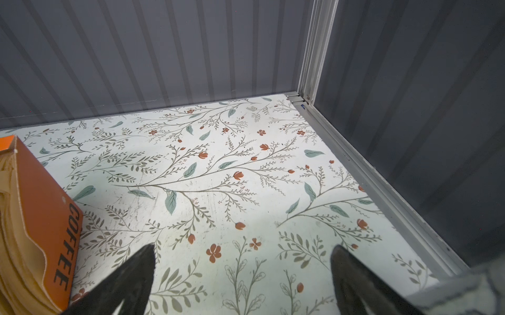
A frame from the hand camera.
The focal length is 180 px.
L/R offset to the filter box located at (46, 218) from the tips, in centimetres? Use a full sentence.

Measured left/right from the fingertips, the filter box located at (46, 218) sits 17.2cm left.

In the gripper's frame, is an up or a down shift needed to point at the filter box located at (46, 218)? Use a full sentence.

For pointing at the filter box located at (46, 218), the required vertical shift in the gripper's own frame is down.

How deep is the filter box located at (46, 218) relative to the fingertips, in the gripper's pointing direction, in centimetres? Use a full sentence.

The gripper's remaining advance to be level with the filter box located at (46, 218) is 5.5cm.

